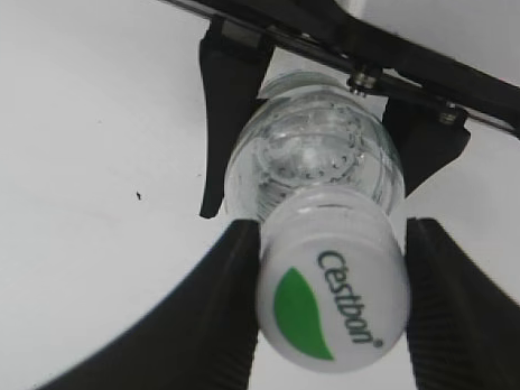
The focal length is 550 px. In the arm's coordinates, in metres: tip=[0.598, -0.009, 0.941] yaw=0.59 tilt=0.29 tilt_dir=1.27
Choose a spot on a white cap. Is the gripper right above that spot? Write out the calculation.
White cap: pixel (332, 295)
Spot straight below the gripper: (334, 261)
Offset right in the image ≈ -0.004 m
Offset up in the image ≈ 0.001 m
Image right, in the arm's axes = (cos(yaw), sin(yaw)) = (cos(0.59), sin(0.59)) = (0.831, 0.556)
Image up, in the arm's axes = (-sin(yaw), cos(yaw)) = (-0.556, 0.831)
Move = offset right * image right + offset up * image up = -0.004 * (0.831, 0.556) + 0.001 * (-0.556, 0.831) = (-0.004, -0.001) m
New position = tip + move = (0.598, -0.009) + (-0.004, -0.001) = (0.594, -0.010) m
Length of the move = sqrt((-0.004)^2 + (-0.001)^2) = 0.004 m
Lined up (within 0.02 m)? 0.004 < 0.02, so yes
